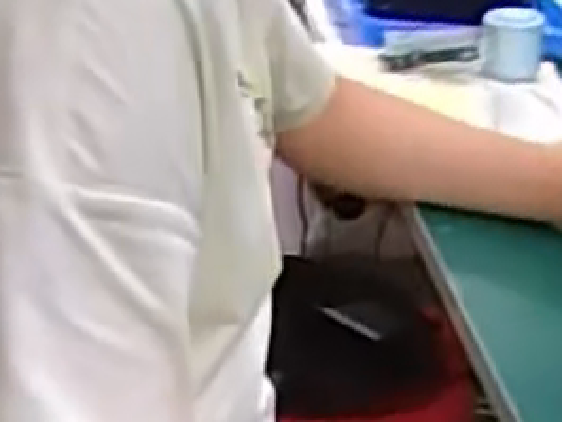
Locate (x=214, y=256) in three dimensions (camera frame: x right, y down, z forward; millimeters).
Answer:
(-31, 21, 605)

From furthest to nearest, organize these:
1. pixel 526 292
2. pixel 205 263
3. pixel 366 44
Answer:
pixel 366 44 > pixel 526 292 > pixel 205 263

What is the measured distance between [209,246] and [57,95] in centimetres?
11.2

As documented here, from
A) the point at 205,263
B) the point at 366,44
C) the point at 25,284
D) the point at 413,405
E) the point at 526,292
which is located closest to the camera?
the point at 25,284

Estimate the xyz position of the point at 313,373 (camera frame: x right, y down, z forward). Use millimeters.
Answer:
(31, 153, 1209)

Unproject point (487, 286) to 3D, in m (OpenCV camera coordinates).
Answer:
(0.159, 0.059, 0.981)

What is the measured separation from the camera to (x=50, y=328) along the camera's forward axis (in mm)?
510

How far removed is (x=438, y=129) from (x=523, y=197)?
11.2 centimetres

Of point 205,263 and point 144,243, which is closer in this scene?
point 144,243

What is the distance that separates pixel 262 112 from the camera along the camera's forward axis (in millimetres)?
792

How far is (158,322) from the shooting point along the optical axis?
543 mm

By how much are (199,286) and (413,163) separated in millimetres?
451

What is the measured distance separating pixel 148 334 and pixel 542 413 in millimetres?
546

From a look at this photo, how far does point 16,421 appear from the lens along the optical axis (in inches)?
19.96

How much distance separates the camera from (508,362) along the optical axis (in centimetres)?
99.9

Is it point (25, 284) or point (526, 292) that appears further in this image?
point (526, 292)

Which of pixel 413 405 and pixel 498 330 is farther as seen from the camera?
pixel 413 405

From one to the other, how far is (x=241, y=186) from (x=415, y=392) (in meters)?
0.719

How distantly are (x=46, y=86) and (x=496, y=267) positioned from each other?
529 millimetres

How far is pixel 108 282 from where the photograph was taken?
1.708ft

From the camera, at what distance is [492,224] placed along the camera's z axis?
96.5 centimetres

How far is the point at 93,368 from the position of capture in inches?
20.72

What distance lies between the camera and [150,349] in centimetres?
54.3
